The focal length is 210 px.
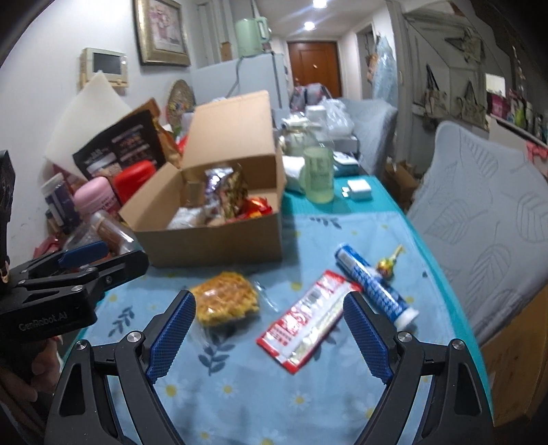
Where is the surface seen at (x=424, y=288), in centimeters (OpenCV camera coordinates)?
(21.1, 7.4, 22.3)

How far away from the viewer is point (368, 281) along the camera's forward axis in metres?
0.232

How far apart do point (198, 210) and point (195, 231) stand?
12.6 centimetres

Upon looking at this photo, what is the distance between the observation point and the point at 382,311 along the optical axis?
0.212 m

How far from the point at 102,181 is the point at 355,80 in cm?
350.7

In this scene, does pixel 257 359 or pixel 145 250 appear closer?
pixel 257 359

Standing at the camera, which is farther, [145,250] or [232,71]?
[232,71]

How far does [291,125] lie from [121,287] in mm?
553

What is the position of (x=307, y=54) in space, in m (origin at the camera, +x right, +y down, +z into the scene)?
(0.685, -3.208, 2.707)

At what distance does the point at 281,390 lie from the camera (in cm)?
17.0

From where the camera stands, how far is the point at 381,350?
0.064 metres

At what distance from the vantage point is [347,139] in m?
0.656

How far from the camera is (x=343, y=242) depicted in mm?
326

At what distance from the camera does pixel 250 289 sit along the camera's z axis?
255 millimetres

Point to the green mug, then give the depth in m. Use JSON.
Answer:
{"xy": [319, 175], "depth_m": 0.395}

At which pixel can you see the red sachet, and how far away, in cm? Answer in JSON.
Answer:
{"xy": [308, 317], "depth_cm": 22.7}

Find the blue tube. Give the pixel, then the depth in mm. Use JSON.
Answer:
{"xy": [375, 286], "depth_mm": 223}

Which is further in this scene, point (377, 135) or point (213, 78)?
point (213, 78)

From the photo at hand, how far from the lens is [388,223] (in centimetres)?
34.2

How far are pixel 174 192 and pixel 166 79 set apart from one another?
0.828 metres
